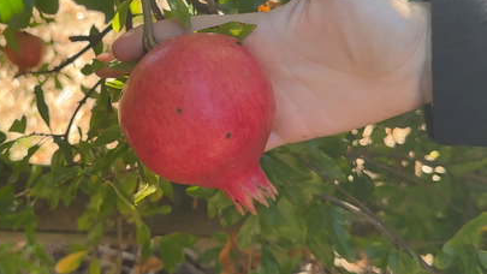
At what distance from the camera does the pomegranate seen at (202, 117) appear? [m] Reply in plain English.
The camera sees the pomegranate seen at (202, 117) at a depth of 0.284 metres.
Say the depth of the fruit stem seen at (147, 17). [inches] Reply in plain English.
From the viewpoint of this photo, the fruit stem seen at (147, 17) is 11.9 inches away.
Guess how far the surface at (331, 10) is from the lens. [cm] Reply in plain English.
The surface at (331, 10) is at a depth of 38.4 centimetres.
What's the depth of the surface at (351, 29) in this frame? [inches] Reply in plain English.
The surface at (351, 29) has a depth from the camera of 15.3 inches.
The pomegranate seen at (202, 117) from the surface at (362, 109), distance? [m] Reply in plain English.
The estimated distance from the surface at (362, 109) to the pomegranate seen at (202, 117) is 0.207 metres.
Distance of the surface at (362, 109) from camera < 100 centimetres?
Yes
